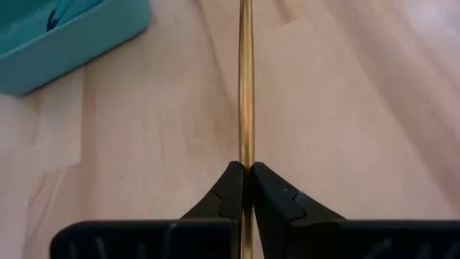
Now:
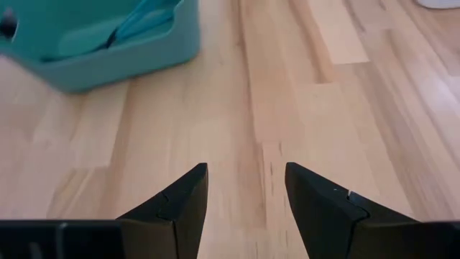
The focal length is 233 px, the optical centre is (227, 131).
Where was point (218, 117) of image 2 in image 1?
[185, 84]
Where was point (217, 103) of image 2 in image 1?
[181, 69]
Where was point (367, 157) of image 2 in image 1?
[350, 90]
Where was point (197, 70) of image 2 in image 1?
[153, 39]
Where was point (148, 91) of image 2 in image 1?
[105, 73]
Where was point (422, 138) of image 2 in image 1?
[405, 57]
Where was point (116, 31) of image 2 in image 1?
[53, 13]
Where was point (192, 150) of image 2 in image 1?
[164, 125]
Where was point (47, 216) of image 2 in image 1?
[25, 226]
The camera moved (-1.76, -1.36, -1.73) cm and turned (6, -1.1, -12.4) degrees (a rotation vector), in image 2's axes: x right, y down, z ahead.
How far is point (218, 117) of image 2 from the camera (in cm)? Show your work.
In image 1: (185, 84)
Lens distortion: small
Corrected for the turn = (185, 84) rotated by (-6, 1.1, 12.4) degrees = (198, 102)
Disparity in x = 198 − 218 = -20 px
Pixels from centre = 198 − 227 = -29 px
Depth = (focal length × move right − pixels from centre × move ahead) / disparity = (233 × (-1.76) − (-29) × (-1.73)) / (-20) = (-410.08 − 50.17) / (-20) = -460.25 / (-20) = 23.0 cm
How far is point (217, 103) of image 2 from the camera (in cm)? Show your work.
In image 1: (181, 69)
Lens distortion: small
Corrected for the turn = (181, 69) rotated by (-6, 1.1, 12.4) degrees = (198, 87)
Disparity in x = 198 − 217 = -19 px
Pixels from centre = 198 − 227 = -29 px
Depth = (focal length × move right − pixels from centre × move ahead) / disparity = (233 × (-1.76) − (-29) × (-1.73)) / (-19) = (-410.08 − 50.17) / (-19) = -460.25 / (-19) = 24.2 cm
